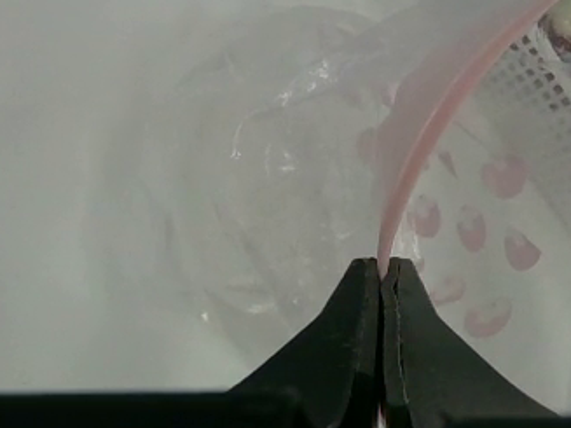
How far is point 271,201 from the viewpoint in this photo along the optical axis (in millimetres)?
431

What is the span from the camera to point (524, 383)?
0.47m

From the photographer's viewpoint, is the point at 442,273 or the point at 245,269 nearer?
the point at 245,269

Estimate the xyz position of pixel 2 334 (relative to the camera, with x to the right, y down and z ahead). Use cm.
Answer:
(-13.3, 5.7, 34.4)

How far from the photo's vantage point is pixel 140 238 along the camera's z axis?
388 millimetres

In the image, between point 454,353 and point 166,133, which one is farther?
point 166,133

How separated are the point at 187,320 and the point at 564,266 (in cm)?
30.2

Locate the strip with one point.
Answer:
[404, 168]

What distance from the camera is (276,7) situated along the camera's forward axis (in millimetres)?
482

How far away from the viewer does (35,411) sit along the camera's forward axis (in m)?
0.04

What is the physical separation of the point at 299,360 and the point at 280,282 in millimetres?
324

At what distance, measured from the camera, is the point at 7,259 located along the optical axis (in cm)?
35.6

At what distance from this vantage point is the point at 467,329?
461 millimetres

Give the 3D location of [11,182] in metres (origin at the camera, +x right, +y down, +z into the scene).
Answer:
(-0.139, -0.016, 0.369)

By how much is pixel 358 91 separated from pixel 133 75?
0.16 metres

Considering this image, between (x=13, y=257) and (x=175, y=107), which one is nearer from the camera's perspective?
(x=13, y=257)

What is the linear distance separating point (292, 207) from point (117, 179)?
0.11 m

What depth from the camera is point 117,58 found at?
416 millimetres
